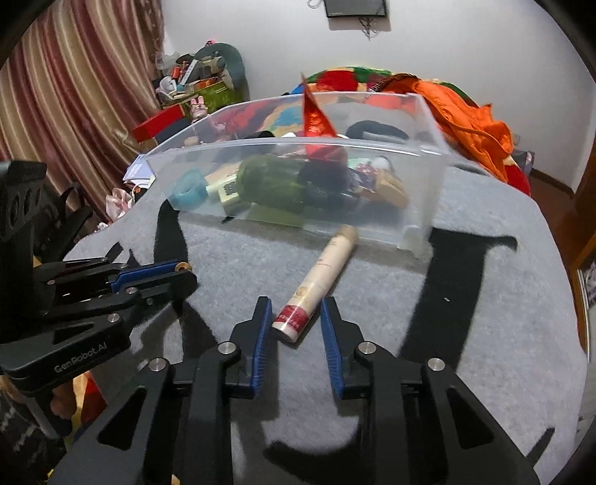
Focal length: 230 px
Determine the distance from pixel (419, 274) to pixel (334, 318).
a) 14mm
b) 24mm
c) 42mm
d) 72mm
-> d) 72mm
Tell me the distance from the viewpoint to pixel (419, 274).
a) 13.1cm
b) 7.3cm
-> a) 13.1cm
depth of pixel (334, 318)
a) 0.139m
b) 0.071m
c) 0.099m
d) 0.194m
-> c) 0.099m
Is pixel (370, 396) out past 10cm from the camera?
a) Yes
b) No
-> b) No
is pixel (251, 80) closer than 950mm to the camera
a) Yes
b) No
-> b) No
